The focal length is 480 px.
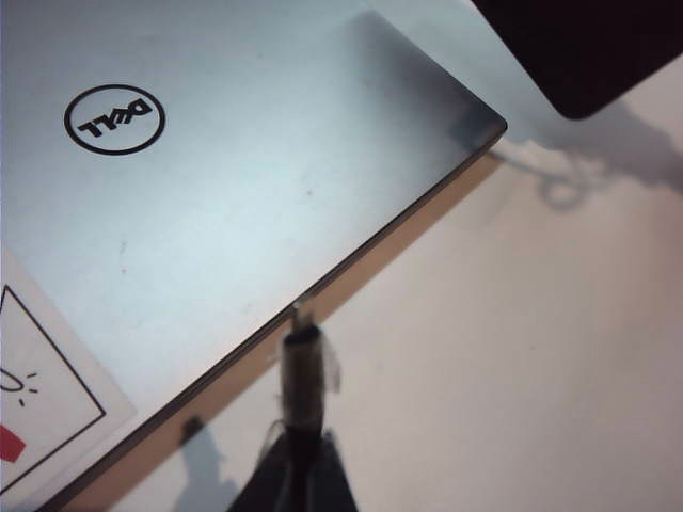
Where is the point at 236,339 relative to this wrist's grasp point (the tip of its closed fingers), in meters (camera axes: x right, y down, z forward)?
(-0.033, -0.008, 0.083)

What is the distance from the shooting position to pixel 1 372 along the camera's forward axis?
157 millimetres

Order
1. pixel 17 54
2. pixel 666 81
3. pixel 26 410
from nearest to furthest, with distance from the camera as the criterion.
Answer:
pixel 26 410 → pixel 17 54 → pixel 666 81

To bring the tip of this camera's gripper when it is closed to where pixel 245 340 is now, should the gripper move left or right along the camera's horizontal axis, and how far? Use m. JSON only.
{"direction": "left", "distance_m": 0.030}

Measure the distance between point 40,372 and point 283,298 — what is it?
0.08m

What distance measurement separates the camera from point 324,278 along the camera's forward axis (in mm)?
202

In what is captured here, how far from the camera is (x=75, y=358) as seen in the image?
0.536 ft

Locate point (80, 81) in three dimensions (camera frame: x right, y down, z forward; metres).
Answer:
(-0.120, -0.078, 0.217)

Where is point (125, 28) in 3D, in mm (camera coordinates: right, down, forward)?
(-110, -112, 237)

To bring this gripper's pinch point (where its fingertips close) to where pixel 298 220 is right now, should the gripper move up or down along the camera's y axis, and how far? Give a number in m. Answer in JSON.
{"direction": "up", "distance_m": 0.054}

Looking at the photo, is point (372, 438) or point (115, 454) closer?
point (115, 454)

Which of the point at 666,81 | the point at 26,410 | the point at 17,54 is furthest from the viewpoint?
the point at 666,81

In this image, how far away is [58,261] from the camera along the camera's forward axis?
177 mm

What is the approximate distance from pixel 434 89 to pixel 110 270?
0.19 m

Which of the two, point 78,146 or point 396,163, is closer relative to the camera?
point 78,146

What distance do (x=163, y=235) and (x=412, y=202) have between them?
110 millimetres

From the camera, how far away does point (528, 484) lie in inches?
7.64

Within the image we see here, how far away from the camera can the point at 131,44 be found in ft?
0.77

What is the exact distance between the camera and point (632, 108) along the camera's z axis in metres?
0.32

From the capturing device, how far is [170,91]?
22.5 cm

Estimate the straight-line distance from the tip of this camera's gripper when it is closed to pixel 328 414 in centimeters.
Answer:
9.9

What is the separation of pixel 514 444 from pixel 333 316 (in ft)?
0.30

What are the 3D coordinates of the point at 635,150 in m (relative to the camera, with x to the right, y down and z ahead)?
(0.178, -0.067, 0.305)

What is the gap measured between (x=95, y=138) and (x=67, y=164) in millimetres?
17

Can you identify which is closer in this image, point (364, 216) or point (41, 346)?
point (41, 346)

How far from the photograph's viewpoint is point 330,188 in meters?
0.22

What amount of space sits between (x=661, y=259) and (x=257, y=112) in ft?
0.75
